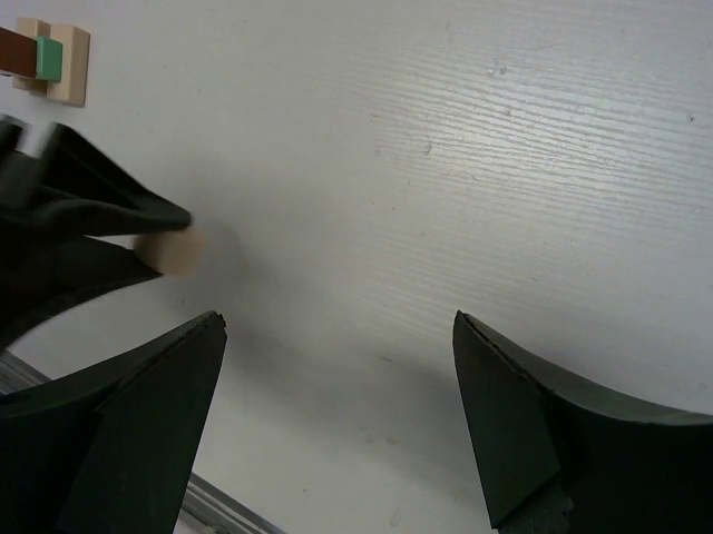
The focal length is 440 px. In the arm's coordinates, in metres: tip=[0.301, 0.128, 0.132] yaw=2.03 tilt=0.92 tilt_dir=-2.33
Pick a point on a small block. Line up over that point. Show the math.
Small block: pixel (48, 69)
Going straight down, the gripper lands at: (431, 294)
Error right in the picture ≈ -0.312 m
Error up in the picture ≈ 0.173 m
Picture right, in the arm's axes = (cos(yaw), sin(yaw)) = (cos(2.03), sin(2.03)) = (-0.443, 0.896)
Picture up, in the arm's axes = (-sin(yaw), cos(yaw)) = (-0.896, -0.443)
Move = error right × picture right + error up × picture up = -0.312 × (-0.443, 0.896) + 0.173 × (-0.896, -0.443) = (-0.017, -0.356) m
New position = tip + move = (0.301, 0.128) + (-0.017, -0.356) = (0.284, -0.228) m
Distance to move = √((-0.017)² + (-0.356)²) = 0.356 m
Lined up already (within 0.02 m)? 0.356 ≥ 0.02, so no
